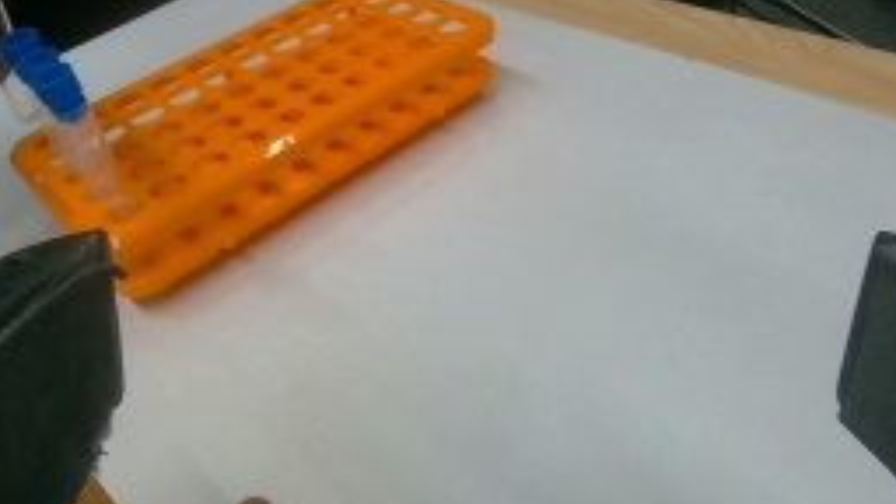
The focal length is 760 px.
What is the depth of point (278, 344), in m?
0.32
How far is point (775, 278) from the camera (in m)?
0.31
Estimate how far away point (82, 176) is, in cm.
31.7
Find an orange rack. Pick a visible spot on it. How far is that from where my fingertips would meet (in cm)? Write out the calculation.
Where the fingertips would meet: at (461, 263), depth ~ 11.2 cm
Orange rack: at (257, 124), depth ~ 37.3 cm
Ahead = object depth - fingertip depth = 37.3 - 11.2 = 26.1 cm
Right of the fingertips ~ -7.9 cm
Down from the fingertips ~ -5.3 cm
Total distance = sqrt(ahead**2 + right**2 + down**2) = sqrt(26.1**2 + (-7.9)**2 + (-5.3)**2) = 27.8 cm
